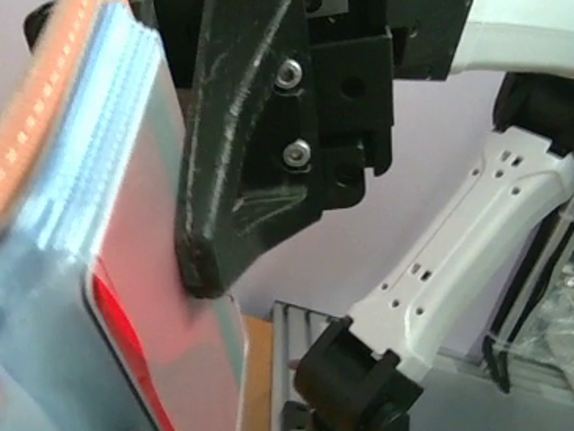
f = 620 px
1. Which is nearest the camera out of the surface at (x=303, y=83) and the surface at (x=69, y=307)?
the surface at (x=69, y=307)
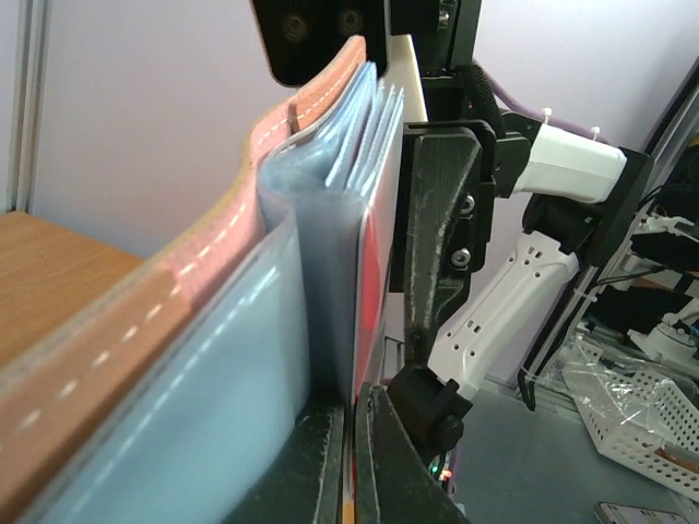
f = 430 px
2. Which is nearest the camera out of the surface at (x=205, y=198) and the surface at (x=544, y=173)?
the surface at (x=544, y=173)
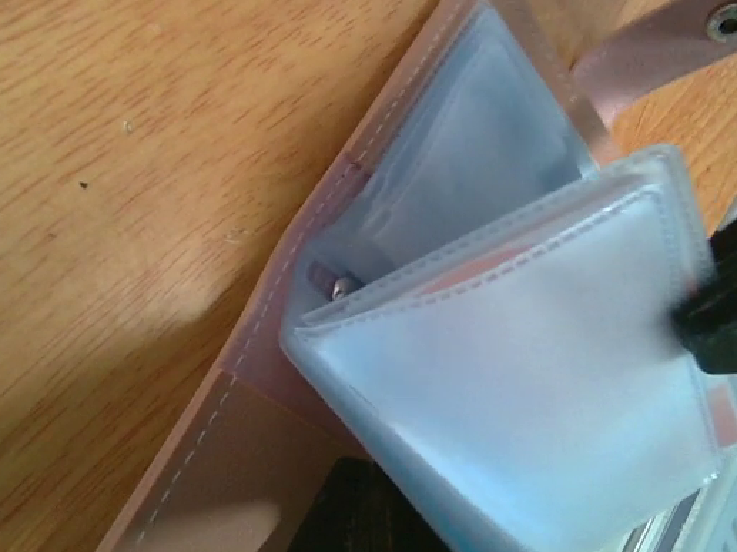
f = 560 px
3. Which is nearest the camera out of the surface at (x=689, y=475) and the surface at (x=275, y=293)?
the surface at (x=275, y=293)
